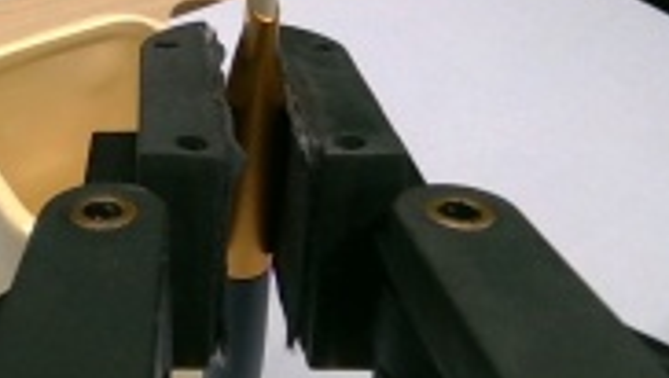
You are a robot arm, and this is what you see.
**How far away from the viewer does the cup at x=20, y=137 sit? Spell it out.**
twenty-five centimetres

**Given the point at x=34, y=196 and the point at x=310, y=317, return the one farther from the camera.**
the point at x=34, y=196

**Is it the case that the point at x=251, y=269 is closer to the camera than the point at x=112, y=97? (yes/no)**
yes

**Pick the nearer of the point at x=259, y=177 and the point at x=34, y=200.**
the point at x=259, y=177

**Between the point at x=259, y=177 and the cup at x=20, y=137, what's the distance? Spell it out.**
eighteen centimetres

